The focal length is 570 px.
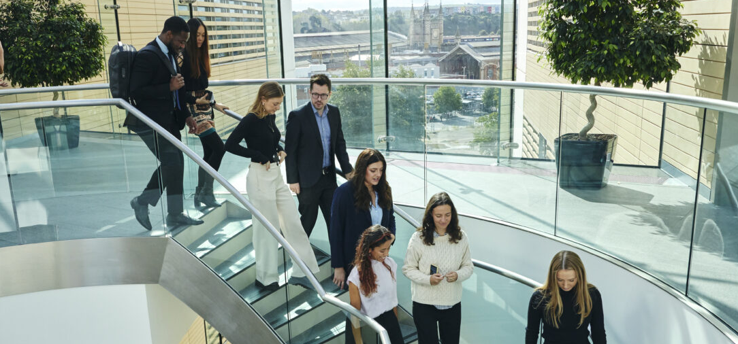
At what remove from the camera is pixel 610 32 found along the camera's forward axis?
206 inches

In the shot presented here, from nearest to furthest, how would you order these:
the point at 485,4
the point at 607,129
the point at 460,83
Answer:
the point at 607,129 < the point at 460,83 < the point at 485,4

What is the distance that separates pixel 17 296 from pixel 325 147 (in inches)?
117

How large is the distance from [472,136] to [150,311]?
344 cm

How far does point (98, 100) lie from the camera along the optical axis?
12.9 feet

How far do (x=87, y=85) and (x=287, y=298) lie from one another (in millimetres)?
3652

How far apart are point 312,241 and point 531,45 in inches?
174

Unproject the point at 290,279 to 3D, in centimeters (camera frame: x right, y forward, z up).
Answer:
(-61, 437, -82)

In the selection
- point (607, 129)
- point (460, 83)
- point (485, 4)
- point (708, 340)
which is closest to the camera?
point (708, 340)

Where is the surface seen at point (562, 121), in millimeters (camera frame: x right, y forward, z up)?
(1538, 4649, 412)

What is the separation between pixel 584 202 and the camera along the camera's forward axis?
4.69 metres

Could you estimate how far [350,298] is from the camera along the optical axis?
3807 millimetres

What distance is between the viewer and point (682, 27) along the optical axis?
16.8ft

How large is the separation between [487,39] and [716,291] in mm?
4433

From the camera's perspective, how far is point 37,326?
4905 mm

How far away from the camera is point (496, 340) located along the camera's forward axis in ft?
16.6

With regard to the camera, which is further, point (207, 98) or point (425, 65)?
point (425, 65)

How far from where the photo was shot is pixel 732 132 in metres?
3.53

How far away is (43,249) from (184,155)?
1.51 m

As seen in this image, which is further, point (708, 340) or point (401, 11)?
point (401, 11)

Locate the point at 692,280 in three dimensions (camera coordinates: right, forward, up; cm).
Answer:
(212, 394, -71)

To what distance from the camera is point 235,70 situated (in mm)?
8920

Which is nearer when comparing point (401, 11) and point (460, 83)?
point (460, 83)
